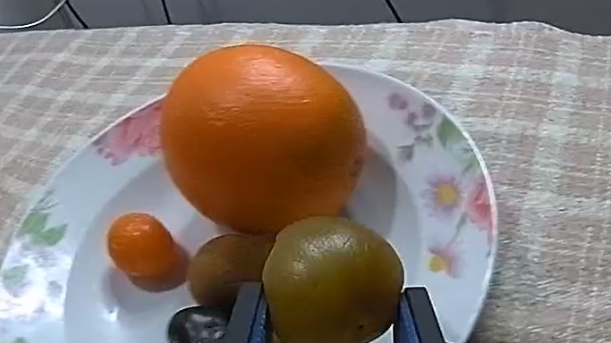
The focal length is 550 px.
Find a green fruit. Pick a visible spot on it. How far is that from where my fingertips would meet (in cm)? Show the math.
Where the fingertips would meet: at (331, 315), depth ≈ 12.9 cm
Green fruit: at (329, 274), depth ≈ 10.9 cm
Ahead = object depth − fingertip depth = 10.9 − 12.9 = -2.0 cm
Right of the fingertips ≈ -0.1 cm
Down from the fingertips ≈ -1.4 cm
Total distance = √(ahead² + right² + down²) = √((-2.0)² + (-0.1)² + (-1.4)²) = 2.4 cm
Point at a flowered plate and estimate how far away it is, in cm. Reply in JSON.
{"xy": [76, 334], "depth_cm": 17.6}
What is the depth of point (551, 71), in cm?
24.7
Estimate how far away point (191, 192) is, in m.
0.183
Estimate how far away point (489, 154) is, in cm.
21.9
